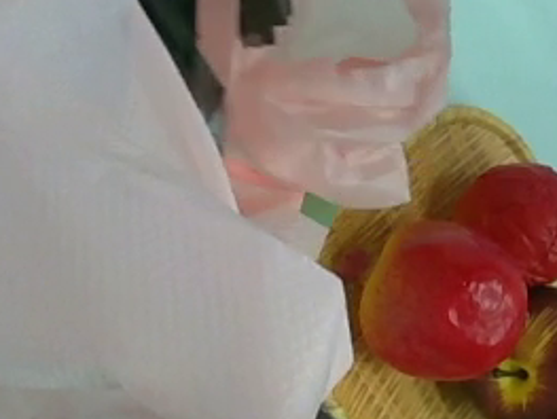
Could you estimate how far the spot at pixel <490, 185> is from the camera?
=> 40.9 cm.
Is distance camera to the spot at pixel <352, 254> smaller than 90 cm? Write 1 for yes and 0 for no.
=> 1
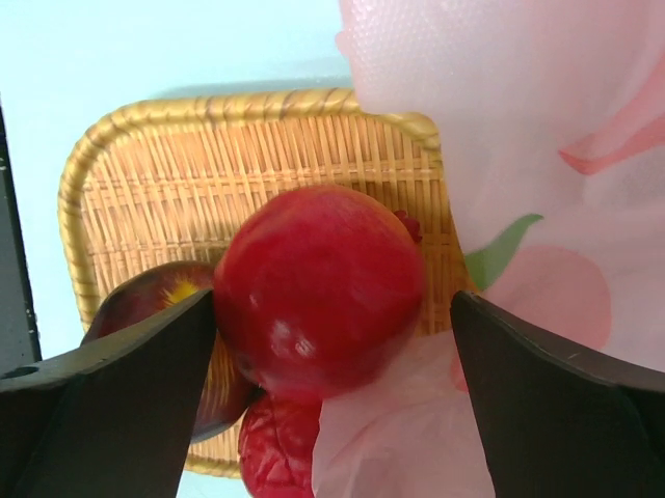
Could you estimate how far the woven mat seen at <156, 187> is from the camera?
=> 19.1 cm.
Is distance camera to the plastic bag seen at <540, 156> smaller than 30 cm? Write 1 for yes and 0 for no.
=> 1
